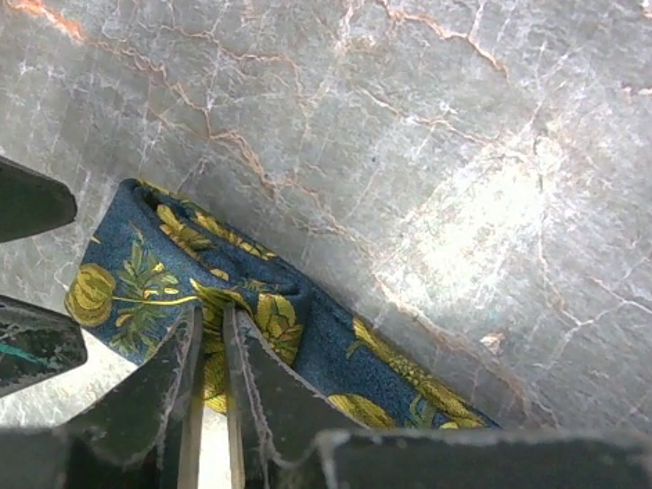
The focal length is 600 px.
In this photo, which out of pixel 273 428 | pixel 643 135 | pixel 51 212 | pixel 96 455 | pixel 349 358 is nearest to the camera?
pixel 96 455

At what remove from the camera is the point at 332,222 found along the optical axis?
0.158 meters

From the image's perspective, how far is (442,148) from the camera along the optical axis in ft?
0.469

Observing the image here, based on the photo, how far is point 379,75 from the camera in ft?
0.495

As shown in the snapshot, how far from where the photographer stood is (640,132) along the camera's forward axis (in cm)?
12.4

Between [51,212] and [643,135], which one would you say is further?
[51,212]

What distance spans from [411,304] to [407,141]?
0.038 metres

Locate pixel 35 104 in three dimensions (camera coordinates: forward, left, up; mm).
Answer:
(231, 119, 58)

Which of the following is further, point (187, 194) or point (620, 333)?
point (187, 194)

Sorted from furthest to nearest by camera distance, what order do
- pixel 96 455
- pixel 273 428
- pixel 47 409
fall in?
pixel 47 409, pixel 273 428, pixel 96 455

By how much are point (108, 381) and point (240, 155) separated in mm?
97

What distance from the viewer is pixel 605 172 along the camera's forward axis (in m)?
0.127

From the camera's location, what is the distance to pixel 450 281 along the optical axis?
0.142 metres

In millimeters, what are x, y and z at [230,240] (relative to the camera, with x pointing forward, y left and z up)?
(160, 26, 1)

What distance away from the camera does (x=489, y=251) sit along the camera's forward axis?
138 millimetres

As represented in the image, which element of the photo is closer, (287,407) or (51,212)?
(287,407)

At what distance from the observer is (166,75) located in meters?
0.190

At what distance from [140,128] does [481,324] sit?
12.7 cm

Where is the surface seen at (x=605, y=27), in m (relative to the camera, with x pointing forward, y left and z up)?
(0.127, -0.053, 0.042)

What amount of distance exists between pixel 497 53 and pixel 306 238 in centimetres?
6.2

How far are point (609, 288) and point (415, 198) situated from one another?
44mm

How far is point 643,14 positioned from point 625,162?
0.028 meters

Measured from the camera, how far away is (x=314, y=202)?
0.160 metres
